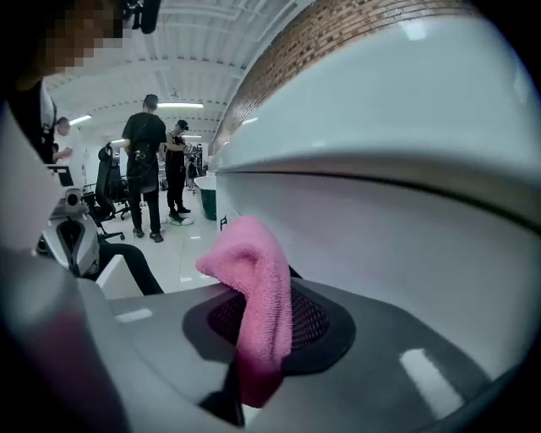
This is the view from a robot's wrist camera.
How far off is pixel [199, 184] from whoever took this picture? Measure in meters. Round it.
2.09
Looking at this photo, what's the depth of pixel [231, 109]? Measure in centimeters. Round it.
242
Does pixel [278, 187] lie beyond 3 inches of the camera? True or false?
true
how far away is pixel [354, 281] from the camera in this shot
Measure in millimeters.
64
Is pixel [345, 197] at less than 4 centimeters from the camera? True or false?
false
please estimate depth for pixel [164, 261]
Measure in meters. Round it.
0.99
